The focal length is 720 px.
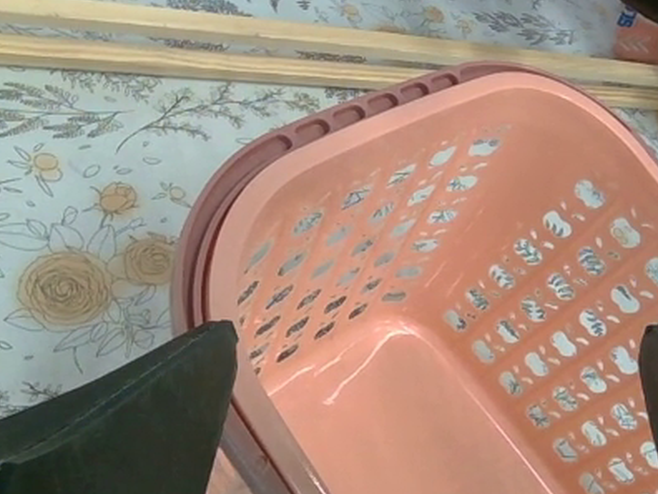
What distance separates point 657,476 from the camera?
1.037ft

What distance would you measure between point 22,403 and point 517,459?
23.8cm

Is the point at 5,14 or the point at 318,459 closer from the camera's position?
the point at 318,459

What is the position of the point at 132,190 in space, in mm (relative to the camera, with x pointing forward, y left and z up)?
(390, 99, 29)

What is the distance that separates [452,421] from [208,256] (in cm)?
23.2

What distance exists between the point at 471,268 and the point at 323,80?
179 mm

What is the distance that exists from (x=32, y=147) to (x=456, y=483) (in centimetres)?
27.2

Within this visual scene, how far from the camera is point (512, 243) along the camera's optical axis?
1.060ft

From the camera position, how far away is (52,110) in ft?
1.311

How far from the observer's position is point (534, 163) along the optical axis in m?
0.289

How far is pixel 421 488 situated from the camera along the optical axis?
0.350 meters

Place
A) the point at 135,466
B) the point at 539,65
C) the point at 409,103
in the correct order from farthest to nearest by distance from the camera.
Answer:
the point at 539,65, the point at 409,103, the point at 135,466

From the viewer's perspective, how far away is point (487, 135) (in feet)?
0.898

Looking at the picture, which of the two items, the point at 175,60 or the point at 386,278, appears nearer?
the point at 386,278

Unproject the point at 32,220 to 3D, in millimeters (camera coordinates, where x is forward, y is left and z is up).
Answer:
(365, 138, 13)

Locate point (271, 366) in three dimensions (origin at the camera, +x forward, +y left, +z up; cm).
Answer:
(33.6, 2.5, -5.5)

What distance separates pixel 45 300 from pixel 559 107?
242 millimetres

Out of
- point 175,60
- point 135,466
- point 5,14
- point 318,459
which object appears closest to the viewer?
point 135,466

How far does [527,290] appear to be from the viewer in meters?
0.330

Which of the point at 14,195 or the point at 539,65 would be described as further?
the point at 539,65

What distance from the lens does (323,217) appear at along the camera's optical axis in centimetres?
24.1

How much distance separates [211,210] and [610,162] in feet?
0.542

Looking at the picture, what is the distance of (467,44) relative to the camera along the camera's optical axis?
468 millimetres
